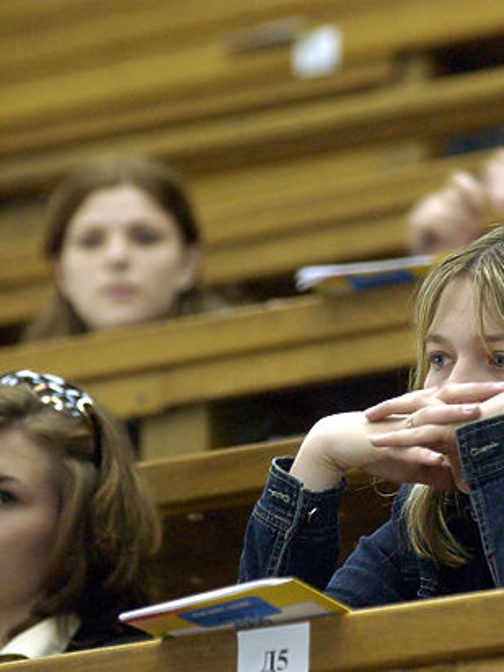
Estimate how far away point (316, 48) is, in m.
9.185
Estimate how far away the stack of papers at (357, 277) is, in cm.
706.6
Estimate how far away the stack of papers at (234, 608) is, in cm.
618.8
